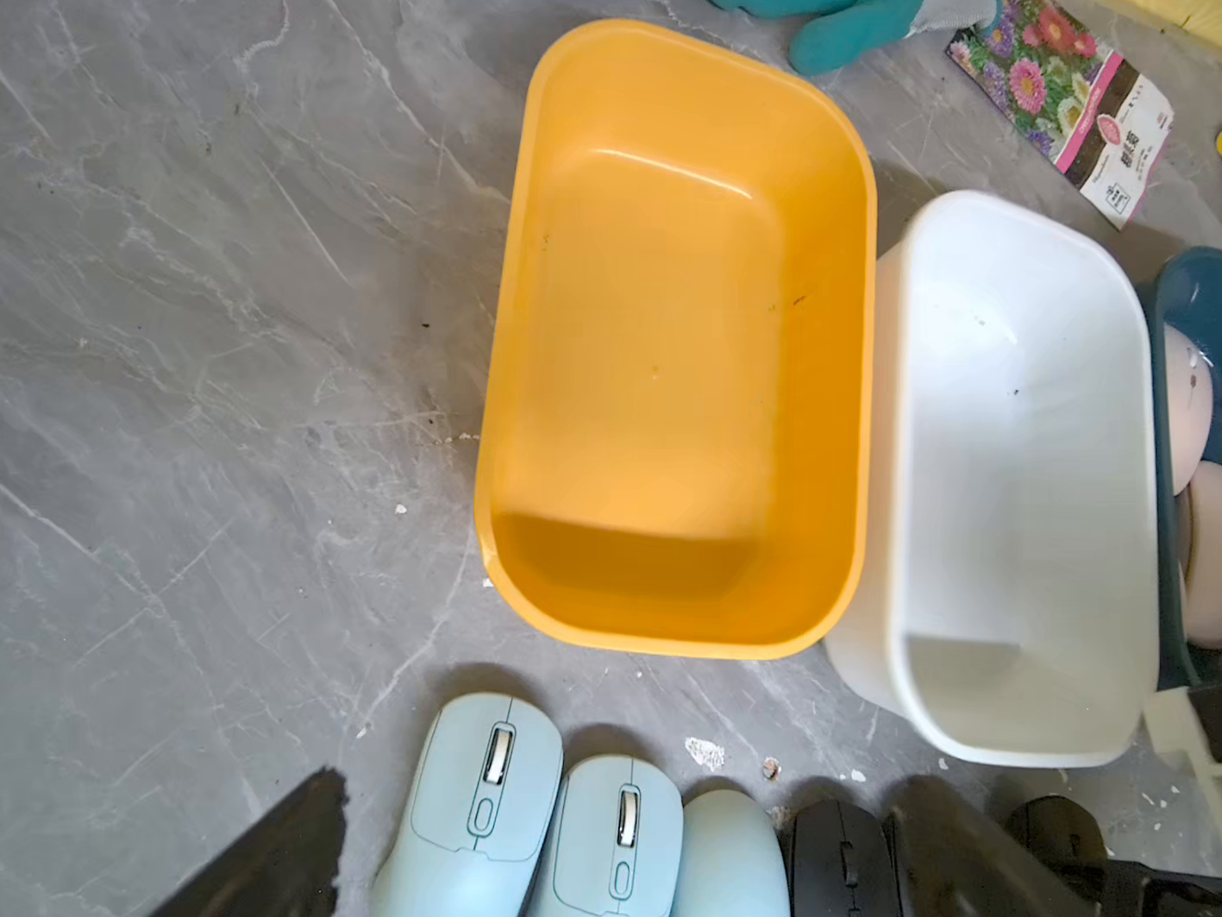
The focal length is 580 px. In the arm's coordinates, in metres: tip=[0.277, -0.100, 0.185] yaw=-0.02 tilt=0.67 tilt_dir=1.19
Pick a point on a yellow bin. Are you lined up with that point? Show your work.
Yellow bin: pixel (676, 407)
Going straight down, the gripper lands at: (510, 659)
Error right in the picture ≈ 0.081 m
Error up in the picture ≈ 0.115 m
Picture right, in the arm's axes = (cos(yaw), sin(yaw)) = (cos(-0.02), sin(-0.02)) = (1.000, -0.020)
Picture up, in the arm's axes = (-sin(yaw), cos(yaw)) = (0.020, 1.000)
Move = error right · picture right + error up · picture up = 0.081 · (1.000, -0.020) + 0.115 · (0.020, 1.000) = (0.083, 0.113) m
Goal = tip + move = (0.277, -0.100) + (0.083, 0.113) = (0.360, 0.013) m
Distance to move = √(0.083² + 0.113²) = 0.140 m
Lined up (within 0.02 m)? 0.140 ≥ 0.02, so no
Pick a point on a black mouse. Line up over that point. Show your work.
Black mouse: pixel (843, 878)
Going straight down, the gripper lands at: (510, 659)
Error right in the picture ≈ 0.154 m
Error up in the picture ≈ -0.096 m
Picture right, in the arm's axes = (cos(yaw), sin(yaw)) = (cos(-0.02), sin(-0.02)) = (1.000, -0.020)
Picture up, in the arm's axes = (-sin(yaw), cos(yaw)) = (0.020, 1.000)
Move = error right · picture right + error up · picture up = 0.154 · (1.000, -0.020) + (-0.096) · (0.020, 1.000) = (0.152, -0.099) m
Goal = tip + move = (0.277, -0.100) + (0.152, -0.099) = (0.429, -0.199) m
Distance to move = √(0.152² + (-0.099)²) = 0.181 m
Lined up before the move (within 0.02 m)? 0.181 ≥ 0.02, so no
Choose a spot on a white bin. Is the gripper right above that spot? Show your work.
White bin: pixel (993, 634)
Going straight down, the gripper lands at: (510, 659)
Error right in the picture ≈ 0.272 m
Error up in the picture ≈ 0.003 m
Picture right, in the arm's axes = (cos(yaw), sin(yaw)) = (cos(-0.02), sin(-0.02)) = (1.000, -0.020)
Picture up, in the arm's axes = (-sin(yaw), cos(yaw)) = (0.020, 1.000)
Move = error right · picture right + error up · picture up = 0.272 · (1.000, -0.020) + 0.003 · (0.020, 1.000) = (0.272, -0.002) m
Goal = tip + move = (0.277, -0.100) + (0.272, -0.002) = (0.549, -0.102) m
Distance to move = √(0.272² + (-0.002)²) = 0.272 m
Lined up (within 0.02 m)? 0.272 ≥ 0.02, so no
